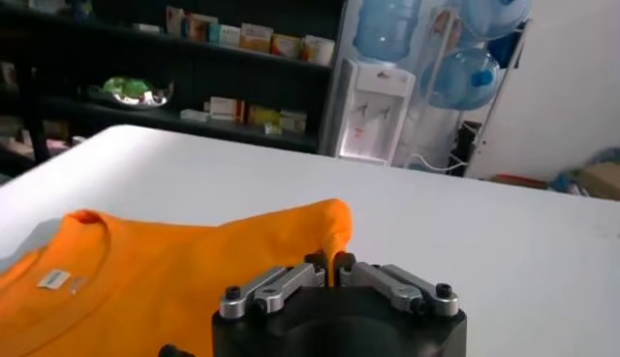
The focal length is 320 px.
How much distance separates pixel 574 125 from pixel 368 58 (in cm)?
144.9

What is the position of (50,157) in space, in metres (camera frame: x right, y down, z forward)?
(-1.414, -0.129, 1.698)

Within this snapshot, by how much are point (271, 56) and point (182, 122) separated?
560mm

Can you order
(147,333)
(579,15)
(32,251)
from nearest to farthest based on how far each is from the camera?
(147,333) → (32,251) → (579,15)

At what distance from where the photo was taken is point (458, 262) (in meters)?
0.38

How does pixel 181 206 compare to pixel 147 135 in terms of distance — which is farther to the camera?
pixel 147 135

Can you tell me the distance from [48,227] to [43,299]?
0.340ft

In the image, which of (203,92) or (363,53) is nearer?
(363,53)

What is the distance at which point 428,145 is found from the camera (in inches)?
78.56

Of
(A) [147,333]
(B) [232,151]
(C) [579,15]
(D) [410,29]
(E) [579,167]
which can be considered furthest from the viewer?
(E) [579,167]

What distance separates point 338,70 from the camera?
1.65m

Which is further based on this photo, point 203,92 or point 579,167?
point 579,167

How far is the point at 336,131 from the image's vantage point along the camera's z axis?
159.9 centimetres

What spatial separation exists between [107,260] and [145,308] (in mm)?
64

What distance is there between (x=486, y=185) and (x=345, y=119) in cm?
97.7

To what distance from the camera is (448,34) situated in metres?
1.41

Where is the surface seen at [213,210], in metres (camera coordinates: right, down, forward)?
(-0.121, 0.034, 0.387)

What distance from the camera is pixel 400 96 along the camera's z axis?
57.90 inches

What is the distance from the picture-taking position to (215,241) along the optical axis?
0.957ft

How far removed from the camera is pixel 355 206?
1.487ft

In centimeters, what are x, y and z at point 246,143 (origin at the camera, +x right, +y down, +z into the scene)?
(-34.8, -20.1, 166.9)

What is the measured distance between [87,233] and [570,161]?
260.1 cm

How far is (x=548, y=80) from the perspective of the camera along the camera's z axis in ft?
5.97
